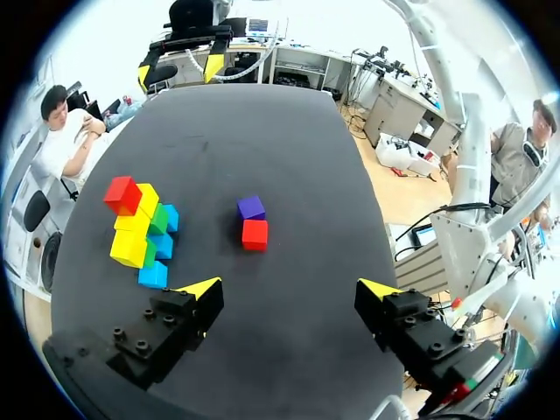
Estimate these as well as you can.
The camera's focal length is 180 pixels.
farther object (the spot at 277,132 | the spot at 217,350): spot at 277,132
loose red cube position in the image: 255,234
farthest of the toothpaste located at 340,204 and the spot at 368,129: not in this picture
